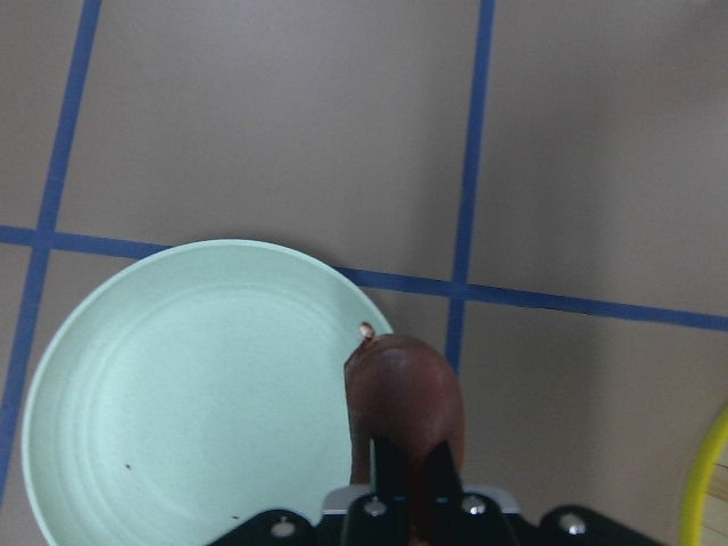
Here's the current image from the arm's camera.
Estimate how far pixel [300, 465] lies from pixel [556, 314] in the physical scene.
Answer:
180 mm.
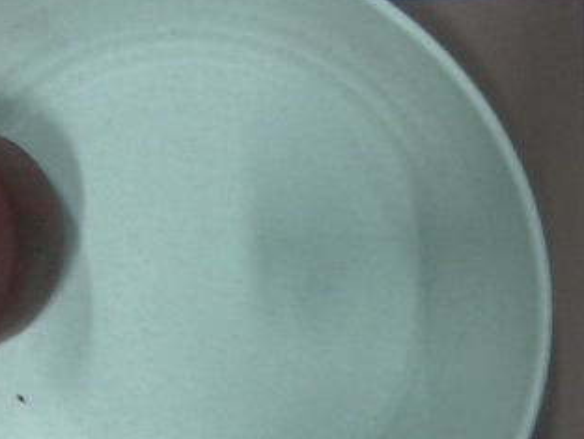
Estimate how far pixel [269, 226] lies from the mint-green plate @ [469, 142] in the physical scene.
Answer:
62 mm.
